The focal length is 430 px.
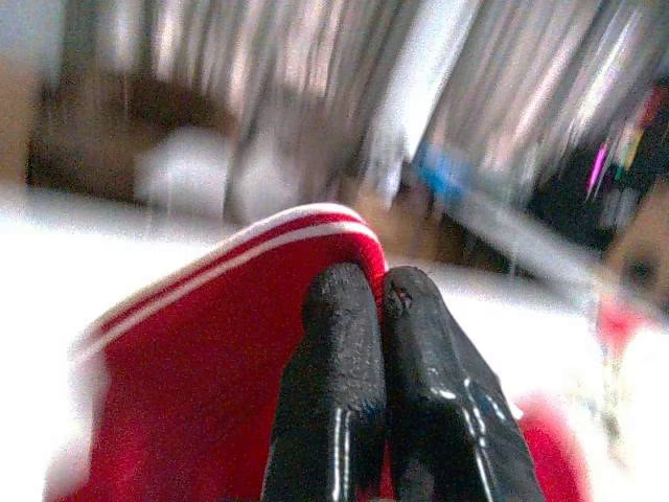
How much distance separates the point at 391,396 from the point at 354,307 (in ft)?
0.056

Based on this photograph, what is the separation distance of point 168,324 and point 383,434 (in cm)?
7.5

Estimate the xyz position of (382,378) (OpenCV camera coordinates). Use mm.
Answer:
(7, 18, 62)

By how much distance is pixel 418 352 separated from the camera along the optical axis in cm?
6.4

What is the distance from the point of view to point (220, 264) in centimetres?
10.8

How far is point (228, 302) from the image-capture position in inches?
4.17

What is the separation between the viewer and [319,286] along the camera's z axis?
0.084m

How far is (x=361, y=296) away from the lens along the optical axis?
0.079 m

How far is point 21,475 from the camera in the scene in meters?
0.275

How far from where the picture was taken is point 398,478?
6.3 cm

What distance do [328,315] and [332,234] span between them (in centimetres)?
2.8

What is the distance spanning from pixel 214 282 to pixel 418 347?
0.197 ft

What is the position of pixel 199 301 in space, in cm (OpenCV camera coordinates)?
(-3.5, 1.2, 10.9)

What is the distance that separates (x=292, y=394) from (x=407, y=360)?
0.70 inches

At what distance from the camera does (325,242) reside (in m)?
0.096

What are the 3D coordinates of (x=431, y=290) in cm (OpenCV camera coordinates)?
(1.8, 0.7, 8.1)

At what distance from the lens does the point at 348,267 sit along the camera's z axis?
9.1 cm
